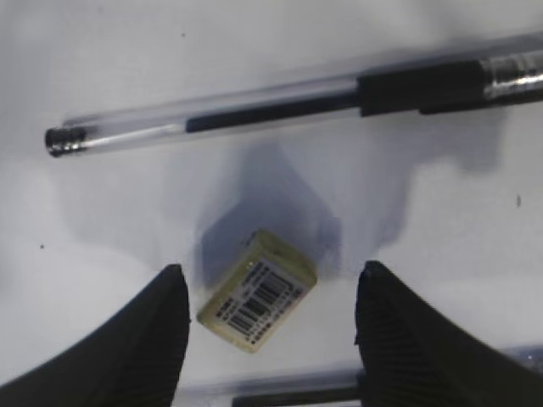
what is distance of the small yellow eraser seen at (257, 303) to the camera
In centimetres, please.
12.1 cm.
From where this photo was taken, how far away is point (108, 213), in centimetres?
12.5 cm.
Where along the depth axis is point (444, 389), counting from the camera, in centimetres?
6.4 cm.
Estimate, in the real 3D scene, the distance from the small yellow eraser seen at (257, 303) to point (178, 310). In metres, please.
0.024 m.
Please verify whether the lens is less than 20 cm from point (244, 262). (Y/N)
Y.
